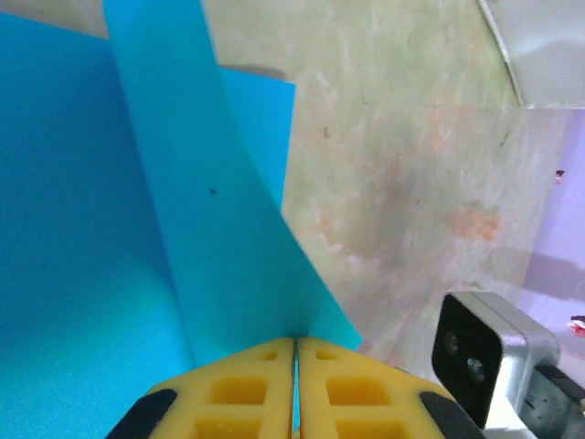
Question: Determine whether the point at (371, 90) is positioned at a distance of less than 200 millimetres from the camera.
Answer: Yes

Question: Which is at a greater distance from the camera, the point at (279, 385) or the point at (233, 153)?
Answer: The point at (233, 153)

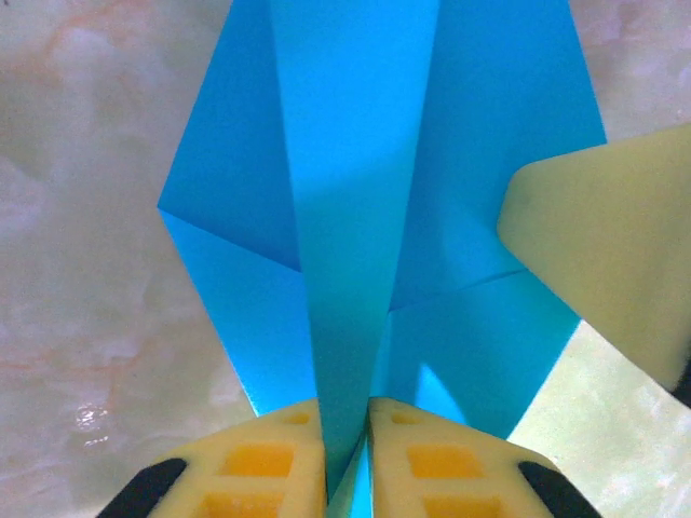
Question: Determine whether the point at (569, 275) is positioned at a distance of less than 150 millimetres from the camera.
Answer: Yes

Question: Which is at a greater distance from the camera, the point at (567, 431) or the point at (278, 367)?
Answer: The point at (567, 431)

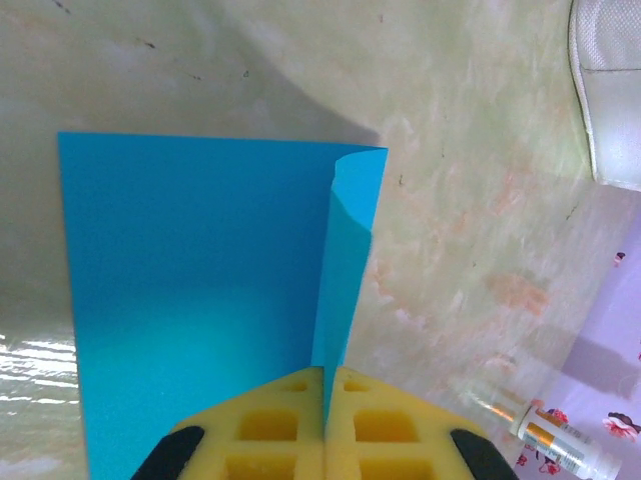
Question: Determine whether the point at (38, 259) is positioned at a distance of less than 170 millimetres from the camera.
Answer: Yes

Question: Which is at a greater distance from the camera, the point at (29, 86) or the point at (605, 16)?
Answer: The point at (605, 16)

